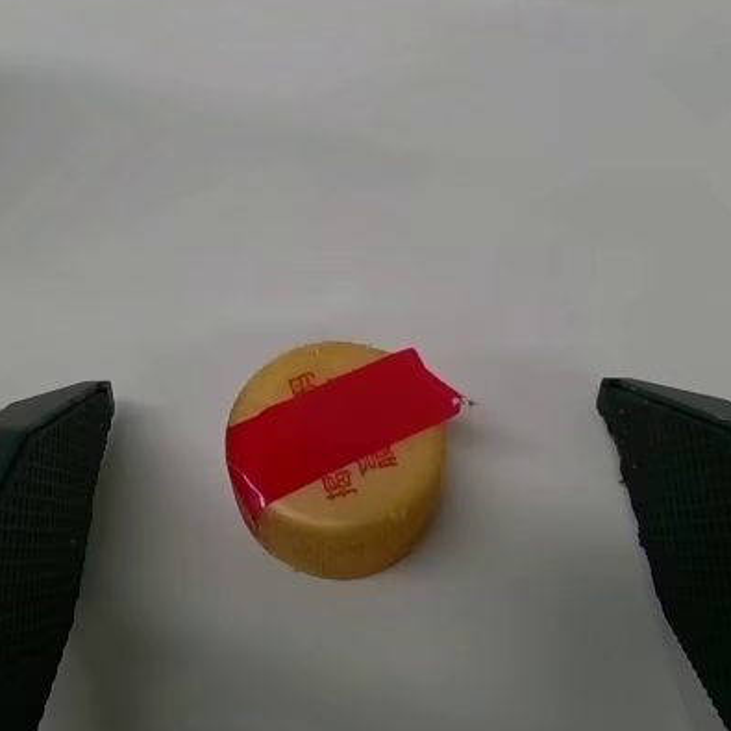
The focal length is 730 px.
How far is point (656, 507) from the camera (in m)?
0.086
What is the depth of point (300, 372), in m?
0.093
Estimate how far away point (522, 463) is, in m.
0.100
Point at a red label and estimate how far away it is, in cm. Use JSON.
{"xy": [343, 419], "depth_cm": 8.9}
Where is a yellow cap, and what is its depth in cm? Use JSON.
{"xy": [359, 519], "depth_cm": 8.3}
